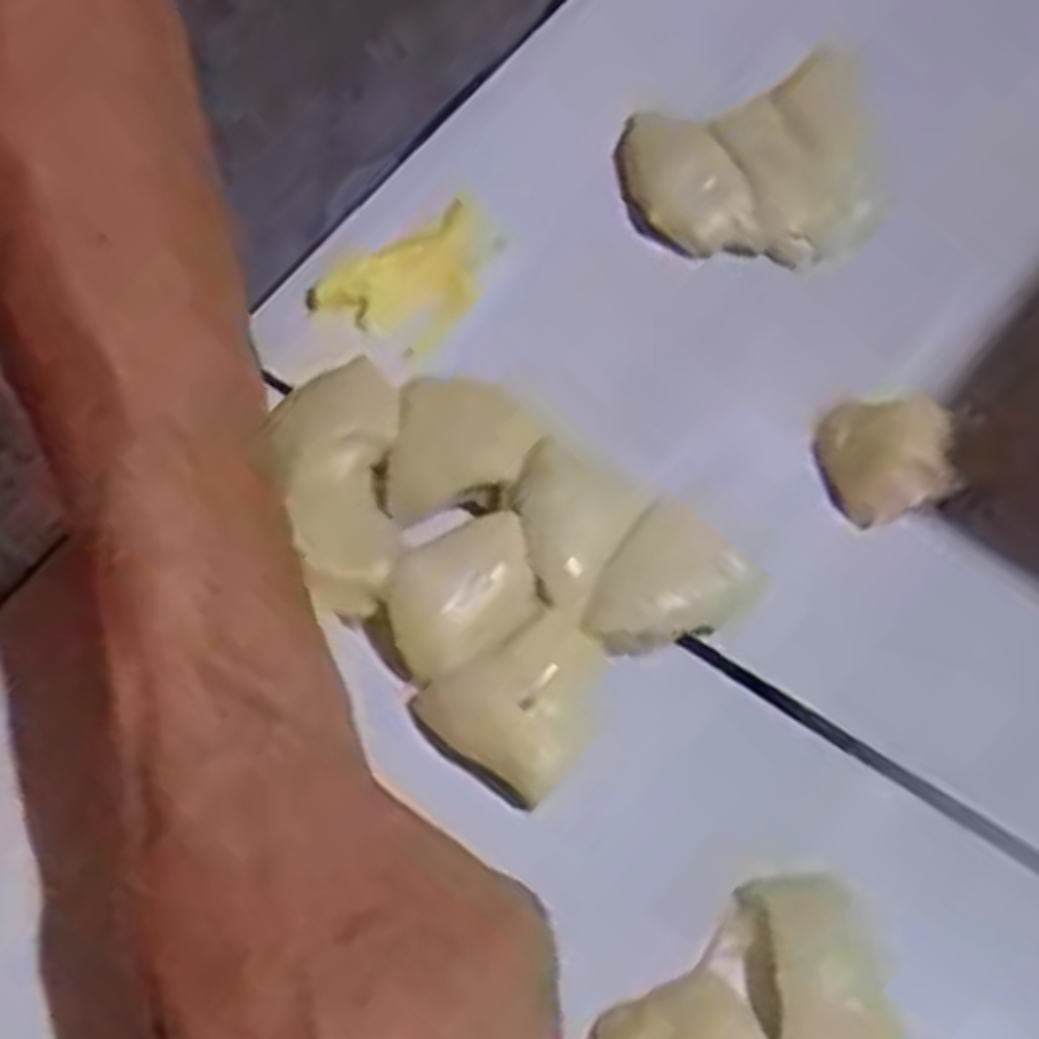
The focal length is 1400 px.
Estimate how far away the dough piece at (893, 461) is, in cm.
40.3
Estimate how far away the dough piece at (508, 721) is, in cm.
35.8
